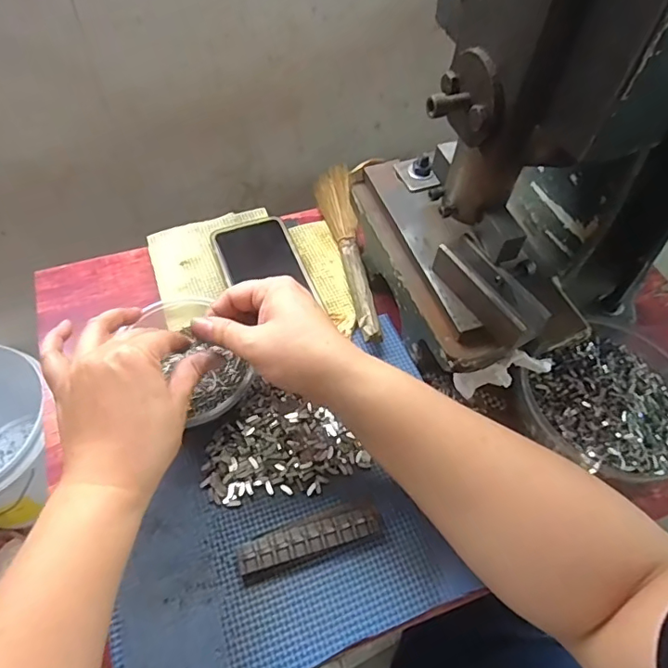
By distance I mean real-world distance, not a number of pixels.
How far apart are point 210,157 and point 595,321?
485 millimetres

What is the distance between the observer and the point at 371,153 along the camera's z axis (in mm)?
684

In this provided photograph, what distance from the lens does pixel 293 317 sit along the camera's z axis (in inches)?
13.24

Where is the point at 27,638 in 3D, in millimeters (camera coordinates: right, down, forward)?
(-137, 136, 232)

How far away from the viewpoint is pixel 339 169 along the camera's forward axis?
1.883ft

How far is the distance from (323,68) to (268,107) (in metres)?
0.08

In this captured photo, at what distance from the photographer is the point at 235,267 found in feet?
1.63

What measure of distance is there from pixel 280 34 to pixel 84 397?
1.469 ft

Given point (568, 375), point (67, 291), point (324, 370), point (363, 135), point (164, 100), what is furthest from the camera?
point (363, 135)

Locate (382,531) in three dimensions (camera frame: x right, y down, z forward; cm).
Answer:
(3.4, 14.0, 37.7)

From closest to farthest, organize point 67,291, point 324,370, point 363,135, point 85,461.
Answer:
point 85,461
point 324,370
point 67,291
point 363,135

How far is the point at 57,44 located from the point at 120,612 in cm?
52.6

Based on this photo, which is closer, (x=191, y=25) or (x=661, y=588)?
(x=661, y=588)

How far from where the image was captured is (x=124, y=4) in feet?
1.61

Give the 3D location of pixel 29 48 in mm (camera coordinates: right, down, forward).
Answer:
(-311, -291, 506)

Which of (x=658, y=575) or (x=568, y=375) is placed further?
(x=568, y=375)

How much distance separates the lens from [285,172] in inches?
27.09

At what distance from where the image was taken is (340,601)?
35.8 cm

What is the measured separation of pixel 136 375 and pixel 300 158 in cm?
45.6

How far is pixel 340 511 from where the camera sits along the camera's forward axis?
1.260 feet

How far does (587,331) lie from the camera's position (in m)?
0.41

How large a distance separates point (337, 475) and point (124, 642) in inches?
6.90

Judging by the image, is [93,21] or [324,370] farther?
[93,21]
